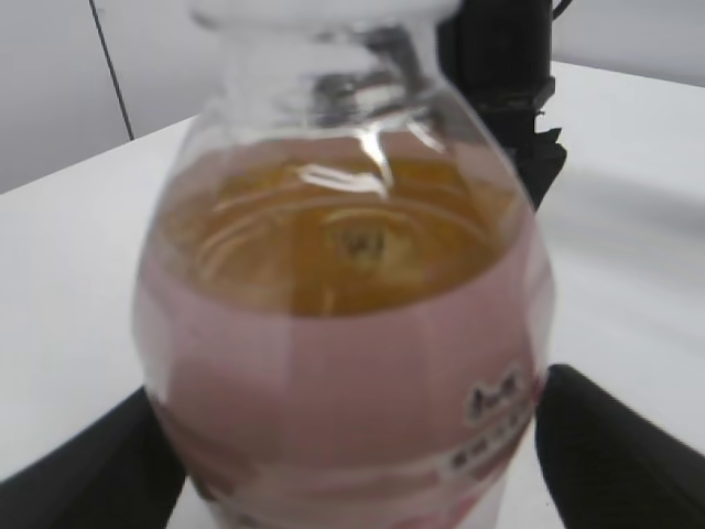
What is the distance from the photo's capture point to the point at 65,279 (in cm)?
31.3

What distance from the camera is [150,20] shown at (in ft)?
1.596

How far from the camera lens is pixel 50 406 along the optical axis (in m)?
0.243

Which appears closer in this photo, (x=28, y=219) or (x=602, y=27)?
(x=28, y=219)

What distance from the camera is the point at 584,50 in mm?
581

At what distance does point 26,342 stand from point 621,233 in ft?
1.106

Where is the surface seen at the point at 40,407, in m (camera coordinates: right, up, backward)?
(-0.138, -0.071, -0.243)

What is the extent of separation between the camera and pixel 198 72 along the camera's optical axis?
0.541m

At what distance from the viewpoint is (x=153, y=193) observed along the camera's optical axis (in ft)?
1.262

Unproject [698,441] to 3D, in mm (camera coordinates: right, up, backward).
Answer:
(141, -79, -222)

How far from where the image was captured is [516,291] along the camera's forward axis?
11.15 inches

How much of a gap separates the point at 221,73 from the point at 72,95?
0.149m

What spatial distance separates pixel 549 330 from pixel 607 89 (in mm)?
322

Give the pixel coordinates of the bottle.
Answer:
[348,331]

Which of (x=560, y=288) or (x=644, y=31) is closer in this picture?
(x=560, y=288)

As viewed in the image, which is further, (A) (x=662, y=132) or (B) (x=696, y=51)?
(B) (x=696, y=51)

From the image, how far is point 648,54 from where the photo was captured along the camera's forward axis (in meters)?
0.542

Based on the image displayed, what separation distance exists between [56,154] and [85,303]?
0.771 ft
